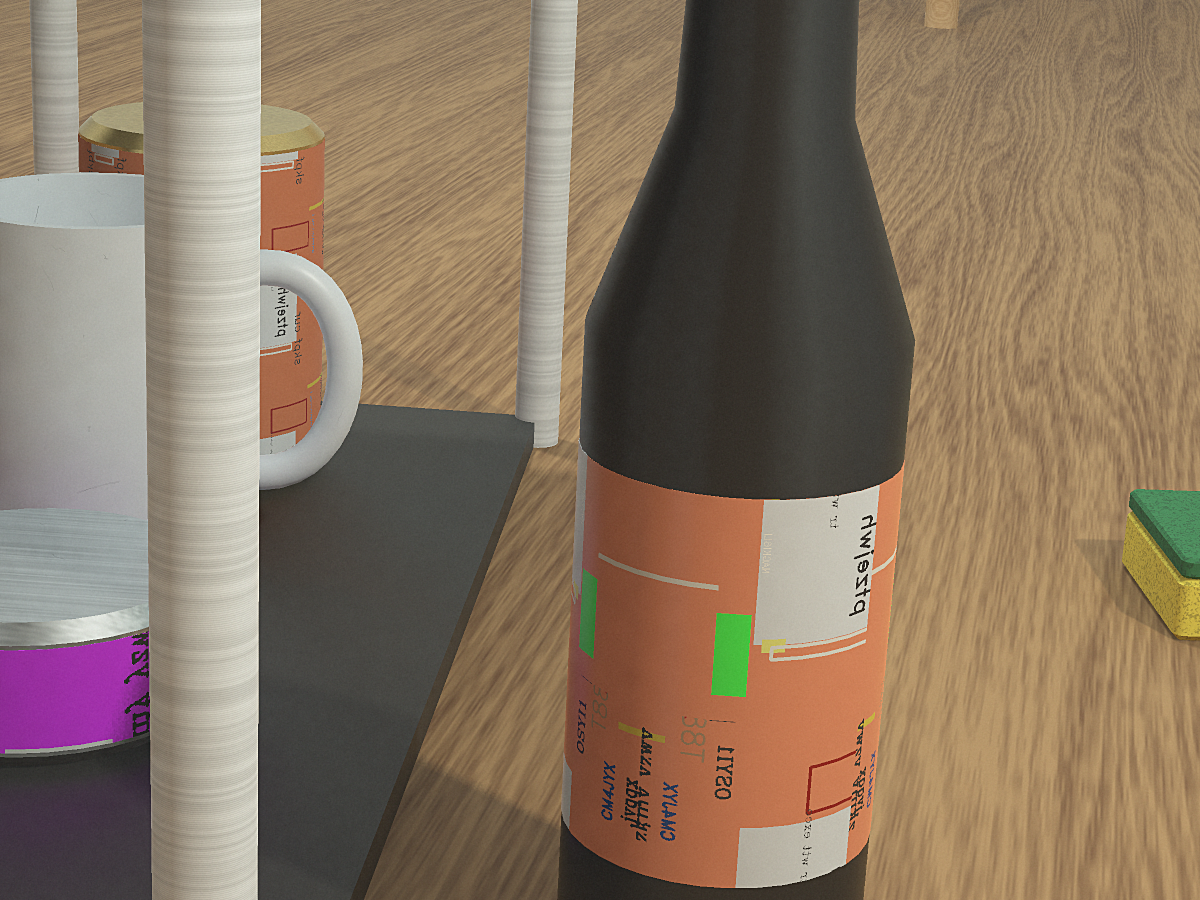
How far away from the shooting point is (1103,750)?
0.59 m

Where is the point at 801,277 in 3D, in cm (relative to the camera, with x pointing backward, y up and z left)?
(-39.6, 2.9, -3.4)

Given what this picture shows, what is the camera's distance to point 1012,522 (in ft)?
2.46

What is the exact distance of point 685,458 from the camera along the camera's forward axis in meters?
0.40

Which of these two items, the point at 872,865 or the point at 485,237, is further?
the point at 485,237

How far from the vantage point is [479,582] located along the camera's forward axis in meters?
0.67

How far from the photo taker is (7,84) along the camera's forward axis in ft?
4.81

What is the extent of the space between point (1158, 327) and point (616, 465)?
2.117 ft

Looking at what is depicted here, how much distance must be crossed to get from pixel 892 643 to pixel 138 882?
246 millimetres

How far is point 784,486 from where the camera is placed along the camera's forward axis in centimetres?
40.2

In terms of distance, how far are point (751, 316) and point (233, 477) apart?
11.2cm

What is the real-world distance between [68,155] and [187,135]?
0.51 meters

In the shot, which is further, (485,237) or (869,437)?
(485,237)

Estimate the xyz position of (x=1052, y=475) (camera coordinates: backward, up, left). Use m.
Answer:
(-0.801, -0.009, -0.156)

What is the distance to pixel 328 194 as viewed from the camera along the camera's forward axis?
1192 millimetres

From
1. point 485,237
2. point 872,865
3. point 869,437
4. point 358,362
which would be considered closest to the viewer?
point 869,437

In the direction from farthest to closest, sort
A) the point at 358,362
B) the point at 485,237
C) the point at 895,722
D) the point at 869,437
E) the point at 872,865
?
1. the point at 485,237
2. the point at 358,362
3. the point at 895,722
4. the point at 872,865
5. the point at 869,437

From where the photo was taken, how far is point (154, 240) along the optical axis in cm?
30.7

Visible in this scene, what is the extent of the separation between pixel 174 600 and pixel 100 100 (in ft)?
3.79

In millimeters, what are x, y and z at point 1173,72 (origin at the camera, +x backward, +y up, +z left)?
(-1777, 288, -438)

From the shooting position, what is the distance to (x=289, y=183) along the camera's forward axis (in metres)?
0.69

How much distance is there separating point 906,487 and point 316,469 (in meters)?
0.22
